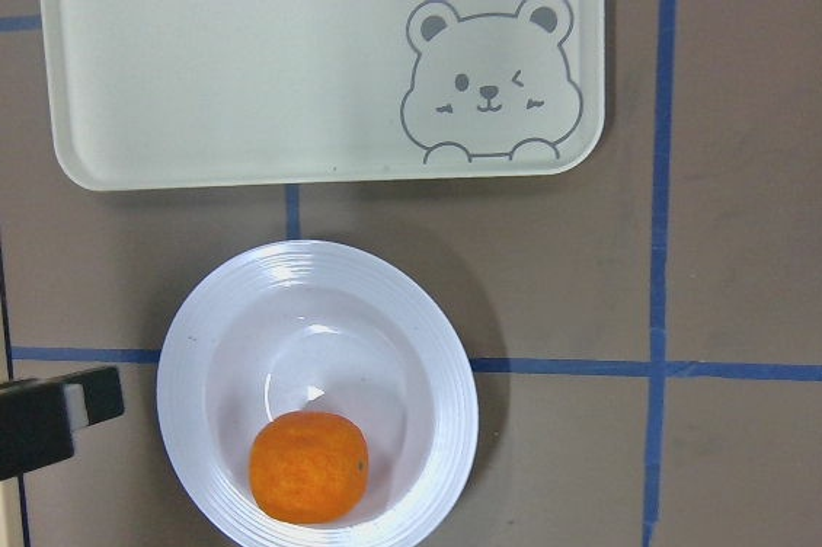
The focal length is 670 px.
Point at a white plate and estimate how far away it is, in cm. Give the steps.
Position in the image: (298, 323)
Edges: (198, 286), (436, 524)
Span in pixels = √((436 − 198)² + (524 − 286)²) = 337 px
True span ≈ 22.3 cm
Distance = focal length × true span ÷ span in pixels = 670 × 22.3 ÷ 337 = 44.3 cm
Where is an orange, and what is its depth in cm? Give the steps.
Position in the image: (309, 458)
Edges: (249, 467), (367, 467)
Span in pixels = 367 − 249 = 118 px
True span ≈ 7.3 cm
Distance = focal length × true span ÷ span in pixels = 670 × 7.3 ÷ 118 = 41.4 cm
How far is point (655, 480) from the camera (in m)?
0.445
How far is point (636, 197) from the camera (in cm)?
42.2
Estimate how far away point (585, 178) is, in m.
0.426
